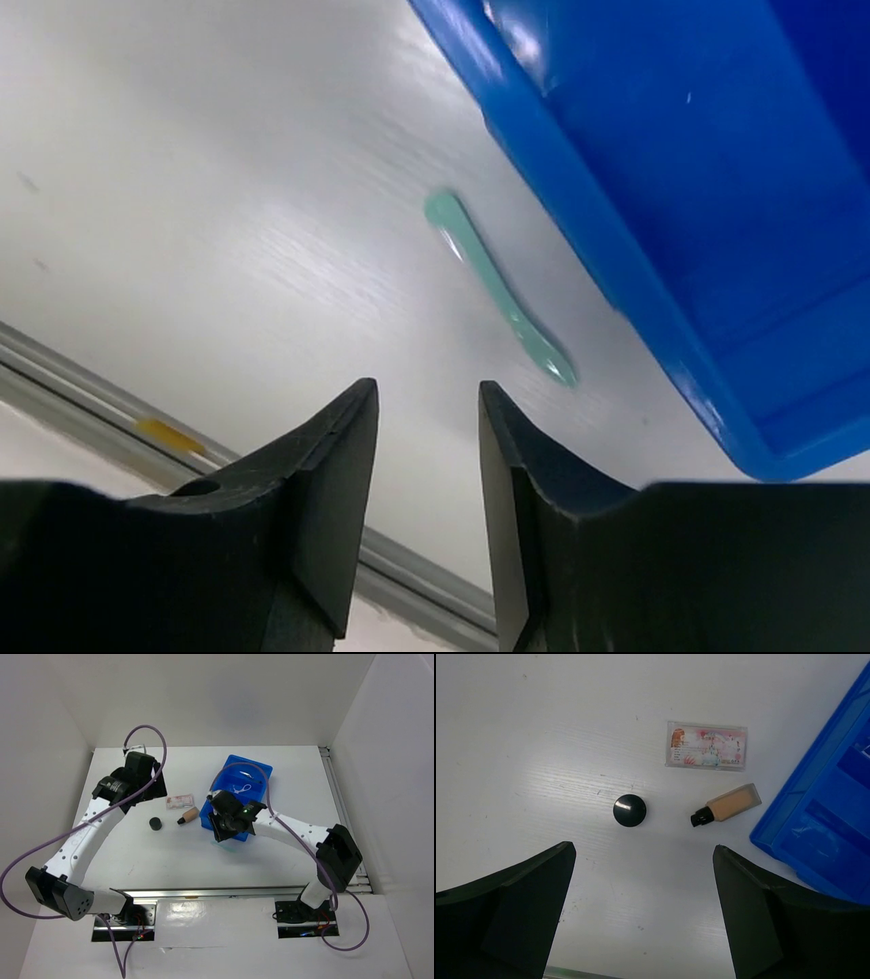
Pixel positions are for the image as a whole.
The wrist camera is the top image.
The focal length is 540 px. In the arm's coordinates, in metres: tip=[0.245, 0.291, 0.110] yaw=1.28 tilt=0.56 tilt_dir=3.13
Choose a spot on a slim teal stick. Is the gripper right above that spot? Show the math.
Slim teal stick: at (496, 285)
Spot straight below the gripper: (472, 297)
Offset right in the picture: about 0.011 m
Offset up in the picture: about 0.005 m
Picture right, in the arm's axes = (cos(yaw), sin(yaw)) = (cos(1.28), sin(1.28)) = (0.287, 0.958)
Picture up, in the arm's axes = (-sin(yaw), cos(yaw)) = (-0.958, 0.287)
Move = offset right * picture right + offset up * picture up = 0.011 * (0.287, 0.958) + 0.005 * (-0.958, 0.287) = (-0.002, 0.012) m
Target = tip + move = (0.245, 0.291) + (-0.002, 0.012) = (0.243, 0.303) m
Distance to move = sqrt((-0.002)^2 + 0.012^2) = 0.012 m
Lined up (within 0.02 m)? 0.012 < 0.02, so yes
